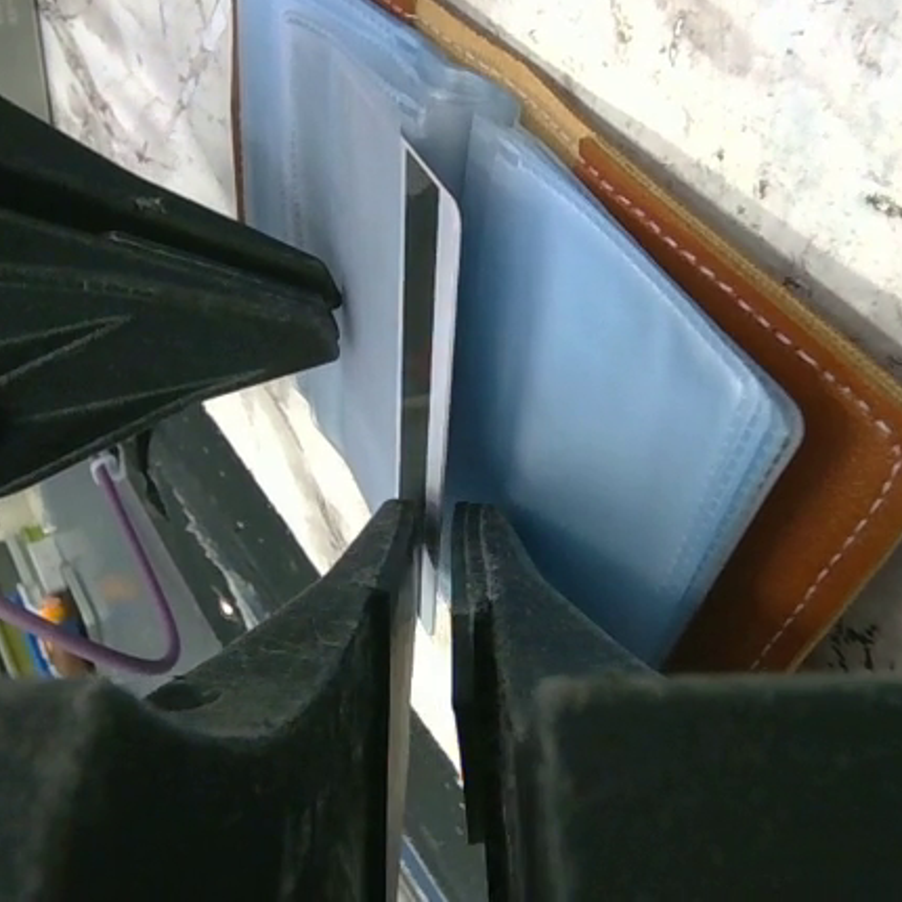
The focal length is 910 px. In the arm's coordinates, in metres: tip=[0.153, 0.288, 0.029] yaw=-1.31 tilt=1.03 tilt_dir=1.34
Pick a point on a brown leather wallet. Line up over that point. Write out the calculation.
Brown leather wallet: at (861, 483)
Going straight down, the gripper lands at: (455, 510)
Gap right in the picture ≈ 0.063 m
Gap up in the picture ≈ 0.035 m
Picture right, in the arm's axes = (cos(yaw), sin(yaw)) = (cos(-1.31), sin(-1.31)) = (0.258, -0.966)
Picture up, in the arm's axes = (-sin(yaw), cos(yaw)) = (0.966, 0.258)
Move = gap right * picture right + gap up * picture up = 0.063 * (0.258, -0.966) + 0.035 * (0.966, 0.258) = (0.050, -0.052) m
Goal = tip + move = (0.153, 0.288) + (0.050, -0.052) = (0.203, 0.236) m
Distance to move = sqrt(0.050^2 + (-0.052)^2) = 0.072 m
Lined up to begin with (within 0.02 m)? 0.072 >= 0.02, so no
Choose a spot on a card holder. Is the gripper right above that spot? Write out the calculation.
Card holder: at (626, 431)
Going straight down, the gripper lands at: (455, 510)
Gap right in the picture ≈ 0.035 m
Gap up in the picture ≈ 0.030 m
Picture right, in the arm's axes = (cos(yaw), sin(yaw)) = (cos(-1.31), sin(-1.31)) = (0.258, -0.966)
Picture up, in the arm's axes = (-sin(yaw), cos(yaw)) = (0.966, 0.258)
Move = gap right * picture right + gap up * picture up = 0.035 * (0.258, -0.966) + 0.030 * (0.966, 0.258) = (0.038, -0.026) m
Goal = tip + move = (0.153, 0.288) + (0.038, -0.026) = (0.191, 0.262) m
Distance to move = sqrt(0.038^2 + (-0.026)^2) = 0.046 m
Lined up (within 0.02 m)? 0.046 >= 0.02, so no
